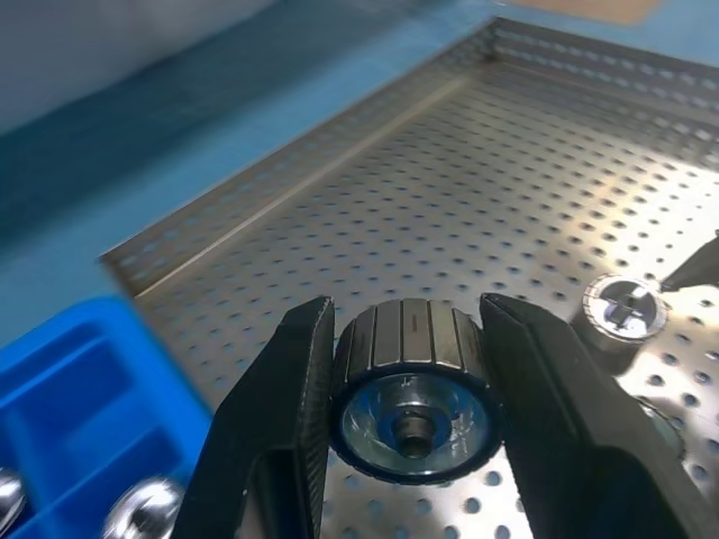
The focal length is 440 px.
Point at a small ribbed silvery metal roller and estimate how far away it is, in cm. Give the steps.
Pixel: (416, 407)
Edge pixels: (416, 299), (416, 483)
Size in the image = 483 - 299 = 184 px
Actual size ≈ 3.6 cm
Depth = focal length · actual size / size in the image = 440 · 3.6 / 184 = 8.6 cm
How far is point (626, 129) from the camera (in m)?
0.341
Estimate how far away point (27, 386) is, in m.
0.202
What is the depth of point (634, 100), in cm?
36.3
